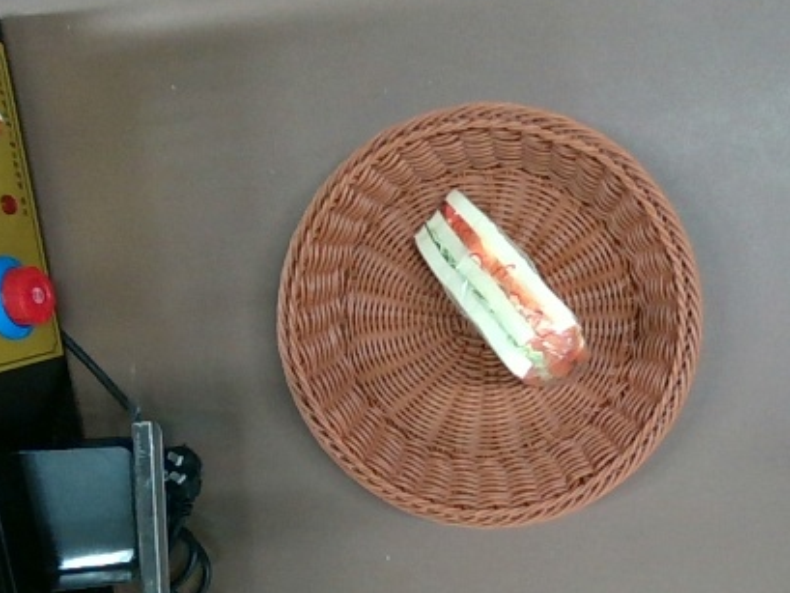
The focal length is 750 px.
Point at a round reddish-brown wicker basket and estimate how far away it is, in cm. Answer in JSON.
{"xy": [402, 395], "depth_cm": 57.1}
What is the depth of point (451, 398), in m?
0.569
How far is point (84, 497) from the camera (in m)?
0.548
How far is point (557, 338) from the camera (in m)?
0.441
